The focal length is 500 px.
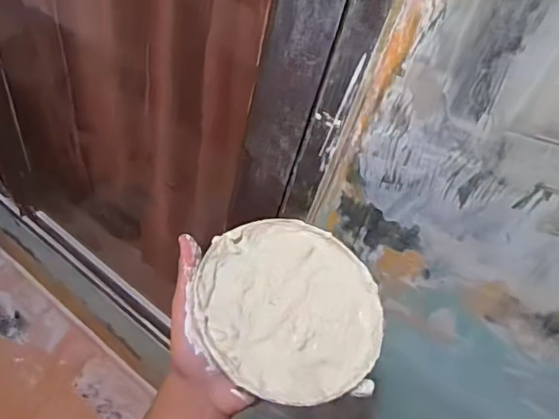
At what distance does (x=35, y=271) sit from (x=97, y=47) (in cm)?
71.8

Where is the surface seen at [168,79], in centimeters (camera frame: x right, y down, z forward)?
(-21.7, -24.8, 92.7)

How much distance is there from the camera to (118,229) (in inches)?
67.98

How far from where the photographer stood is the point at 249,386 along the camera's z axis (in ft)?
1.256

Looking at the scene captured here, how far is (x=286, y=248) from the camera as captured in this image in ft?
1.505

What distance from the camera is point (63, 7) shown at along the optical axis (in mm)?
1005

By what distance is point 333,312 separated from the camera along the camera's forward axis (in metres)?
0.435

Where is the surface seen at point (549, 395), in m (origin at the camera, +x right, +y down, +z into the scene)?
(0.262, 0.186, 0.590)

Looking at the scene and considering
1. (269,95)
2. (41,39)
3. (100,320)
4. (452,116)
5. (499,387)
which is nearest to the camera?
(452,116)

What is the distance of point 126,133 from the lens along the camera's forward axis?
4.548 feet

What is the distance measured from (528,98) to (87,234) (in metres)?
1.529

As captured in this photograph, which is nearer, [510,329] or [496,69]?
[496,69]

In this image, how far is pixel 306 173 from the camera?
582mm

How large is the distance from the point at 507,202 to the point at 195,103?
27.22 inches

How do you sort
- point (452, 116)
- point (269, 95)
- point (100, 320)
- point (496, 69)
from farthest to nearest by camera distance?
point (100, 320), point (269, 95), point (452, 116), point (496, 69)

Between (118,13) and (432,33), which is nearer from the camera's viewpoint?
(432,33)

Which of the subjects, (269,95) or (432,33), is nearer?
(432,33)

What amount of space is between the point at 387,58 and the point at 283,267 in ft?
0.643

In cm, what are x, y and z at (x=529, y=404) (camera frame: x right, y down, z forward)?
(25.6, 20.6, 61.9)

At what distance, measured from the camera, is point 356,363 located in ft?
1.366

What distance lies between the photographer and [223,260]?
443 mm

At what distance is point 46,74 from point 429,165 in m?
1.005

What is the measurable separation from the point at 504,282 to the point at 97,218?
1416 millimetres
